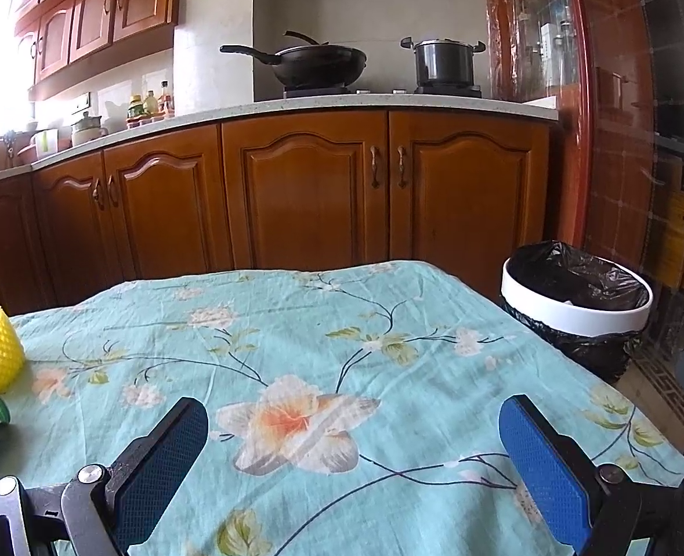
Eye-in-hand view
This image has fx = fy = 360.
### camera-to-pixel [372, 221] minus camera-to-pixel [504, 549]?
83.4 cm

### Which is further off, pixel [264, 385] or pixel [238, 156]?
pixel [238, 156]

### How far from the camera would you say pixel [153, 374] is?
27.8 cm

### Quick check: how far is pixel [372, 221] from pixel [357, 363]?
70.5 cm

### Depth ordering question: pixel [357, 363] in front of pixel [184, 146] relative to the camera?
yes

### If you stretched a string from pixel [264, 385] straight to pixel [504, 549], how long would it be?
20.5 cm

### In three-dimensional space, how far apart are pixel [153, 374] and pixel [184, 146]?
84.7 cm

